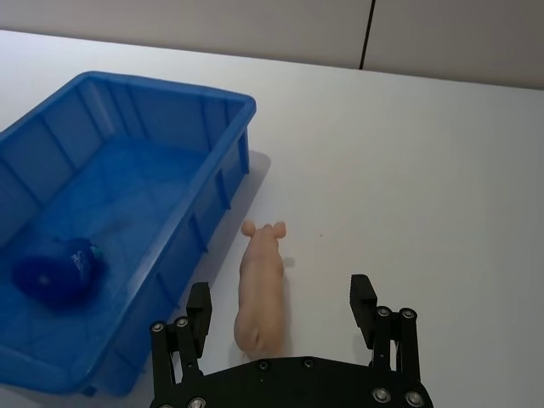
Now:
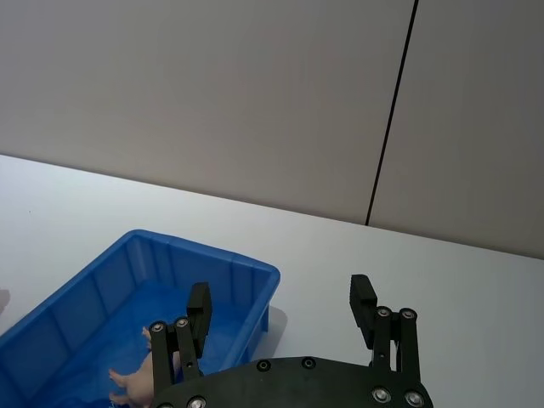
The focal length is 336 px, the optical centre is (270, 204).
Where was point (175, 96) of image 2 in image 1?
out of view
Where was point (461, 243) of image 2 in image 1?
[465, 82]
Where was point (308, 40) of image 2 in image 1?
out of view
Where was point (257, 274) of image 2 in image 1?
[230, 105]
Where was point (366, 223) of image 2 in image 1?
[360, 66]
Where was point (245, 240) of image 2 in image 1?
hidden
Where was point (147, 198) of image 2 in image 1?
[110, 57]
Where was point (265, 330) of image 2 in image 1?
[245, 170]
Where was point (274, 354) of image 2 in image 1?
[256, 194]
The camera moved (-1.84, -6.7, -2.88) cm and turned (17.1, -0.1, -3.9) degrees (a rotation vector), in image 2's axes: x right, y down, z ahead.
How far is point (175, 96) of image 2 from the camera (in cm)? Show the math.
Match in image 1: out of view, so can't triangulate
Depth by eye ≈ 50.2 cm
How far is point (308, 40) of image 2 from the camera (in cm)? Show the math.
Match in image 1: out of view, so can't triangulate
Depth by eye ≈ 41.5 cm
